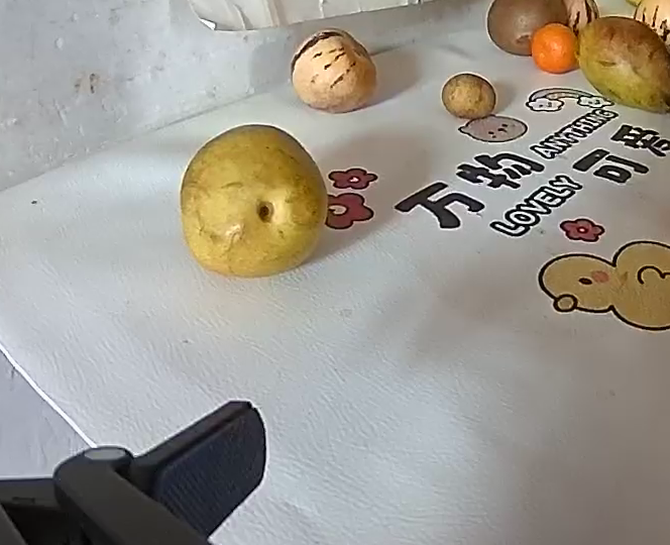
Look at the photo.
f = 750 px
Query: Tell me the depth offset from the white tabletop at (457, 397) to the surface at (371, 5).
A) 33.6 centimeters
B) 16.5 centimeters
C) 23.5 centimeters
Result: C
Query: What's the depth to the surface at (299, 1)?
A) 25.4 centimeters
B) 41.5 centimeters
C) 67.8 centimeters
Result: B
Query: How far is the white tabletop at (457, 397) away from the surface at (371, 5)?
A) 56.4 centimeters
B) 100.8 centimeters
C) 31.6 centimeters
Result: C
